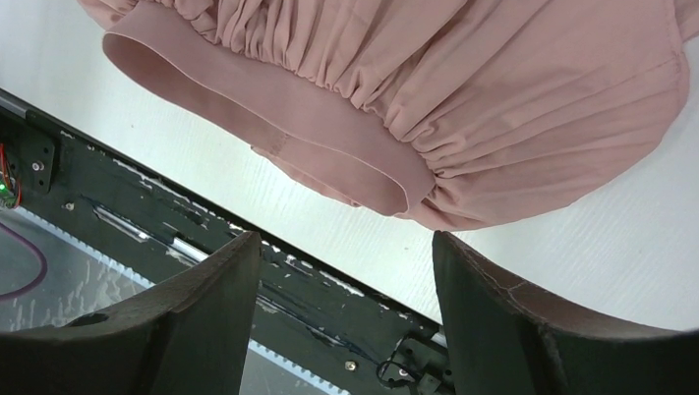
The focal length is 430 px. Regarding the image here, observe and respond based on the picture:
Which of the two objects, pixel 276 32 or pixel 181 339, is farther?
pixel 276 32

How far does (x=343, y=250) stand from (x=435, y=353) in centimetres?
12.7

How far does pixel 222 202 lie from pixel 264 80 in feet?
0.528

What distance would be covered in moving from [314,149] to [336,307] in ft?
0.535

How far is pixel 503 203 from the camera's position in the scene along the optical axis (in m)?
0.306

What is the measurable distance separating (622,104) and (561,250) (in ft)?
0.407

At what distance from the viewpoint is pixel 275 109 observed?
302 millimetres

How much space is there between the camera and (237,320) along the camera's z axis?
0.118m

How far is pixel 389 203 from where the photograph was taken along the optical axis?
1.033ft

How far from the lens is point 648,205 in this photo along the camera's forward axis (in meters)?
0.318

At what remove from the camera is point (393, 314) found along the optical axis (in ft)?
1.324

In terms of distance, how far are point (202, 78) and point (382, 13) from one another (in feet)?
0.421

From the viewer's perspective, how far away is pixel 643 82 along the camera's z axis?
0.894 feet

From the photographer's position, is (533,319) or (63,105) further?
(63,105)

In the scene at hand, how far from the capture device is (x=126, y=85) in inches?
16.26

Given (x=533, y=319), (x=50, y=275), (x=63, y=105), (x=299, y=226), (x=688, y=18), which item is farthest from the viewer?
(x=50, y=275)

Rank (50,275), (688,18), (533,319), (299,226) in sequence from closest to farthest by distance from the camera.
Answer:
1. (533,319)
2. (688,18)
3. (299,226)
4. (50,275)

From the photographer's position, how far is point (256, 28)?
0.299 m

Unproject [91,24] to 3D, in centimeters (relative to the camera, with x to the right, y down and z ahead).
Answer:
(-24.8, -16.7, 40.3)

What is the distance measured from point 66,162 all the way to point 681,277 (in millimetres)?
589

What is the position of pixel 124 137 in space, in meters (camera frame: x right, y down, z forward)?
(-0.230, -0.062, 0.431)

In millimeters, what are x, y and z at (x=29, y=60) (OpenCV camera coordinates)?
(-334, -143, 437)
